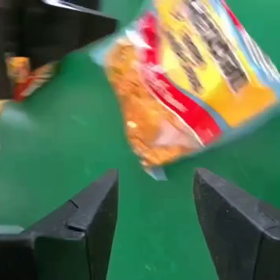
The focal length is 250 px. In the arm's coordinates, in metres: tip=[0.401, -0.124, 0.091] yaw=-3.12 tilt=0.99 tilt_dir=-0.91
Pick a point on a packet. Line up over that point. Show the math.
Packet: at (202, 85)
Going straight down, the gripper lands at: (236, 202)
Gap right in the image ≈ 0.002 m
Gap up in the image ≈ 0.071 m
Image right, in the arm's axes = (cos(yaw), sin(yaw)) = (cos(-3.12), sin(-3.12)) = (-1.000, -0.022)
Image up, in the arm's axes = (-sin(yaw), cos(yaw)) = (0.022, -1.000)
Move = gap right * image right + gap up * image up = 0.002 * (-1.000, -0.022) + 0.071 * (0.022, -1.000) = (0.000, -0.071) m
New position = tip + move = (0.401, -0.124) + (0.000, -0.071) = (0.401, -0.195) m
Distance to move = sqrt(0.000^2 + (-0.071)^2) = 0.071 m
Lined up before moving (within 0.02 m)? 0.071 >= 0.02, so no
